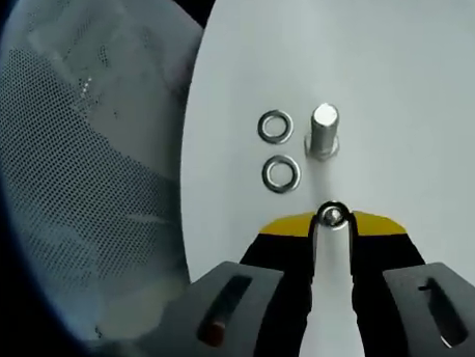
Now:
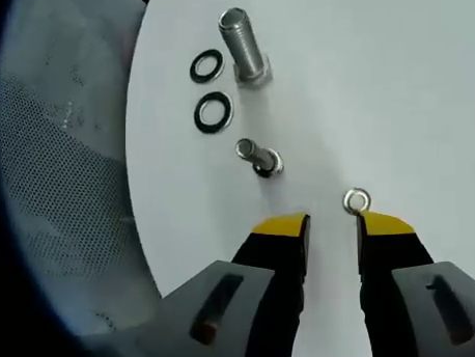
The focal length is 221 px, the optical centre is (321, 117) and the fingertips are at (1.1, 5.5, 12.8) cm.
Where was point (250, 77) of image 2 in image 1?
[319, 152]
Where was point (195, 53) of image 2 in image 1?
[262, 108]
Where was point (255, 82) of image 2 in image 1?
[323, 156]
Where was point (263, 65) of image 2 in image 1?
[333, 146]
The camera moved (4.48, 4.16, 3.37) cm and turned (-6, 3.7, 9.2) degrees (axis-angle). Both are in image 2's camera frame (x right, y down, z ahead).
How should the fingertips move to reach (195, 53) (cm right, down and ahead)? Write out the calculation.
In image 1: (262, 108)
Lens distortion: too large to triangulate
Estimated depth: about 18.4 cm
Right of the camera: about -12.3 cm
Down from the camera: about -6.3 cm
From the fingertips = (right, down, depth) - fingertips = (-12.3, -6.3, 18.4) - (1.1, 5.5, 12.8) = (-13.4, -11.8, 5.6) cm
Would the fingertips close on that exact spot? no
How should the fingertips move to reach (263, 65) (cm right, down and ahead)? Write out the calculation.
In image 1: (333, 146)
Lens distortion: small
Without the rotation = (333, 146) rotated by (6, -3.7, -9.2) degrees = (321, 122)
Parallax in x = 321 - 263 = 58 px
Pixels from centre = 321 - 321 = 0 px
Depth = (focal length * move right - pixels from centre * move ahead) / parallax = (221 * 4.48 - 0 * 3.37) / 58 = (990.08 - 0) / 58 = 990.08 / 58 = 17.1 cm
Right of the camera: about -4.6 cm
Down from the camera: about -4.2 cm
From the fingertips = (right, down, depth) - fingertips = (-4.6, -4.2, 17.1) - (1.1, 5.5, 12.8) = (-5.7, -9.7, 4.3) cm
Would the fingertips close on that exact spot? no
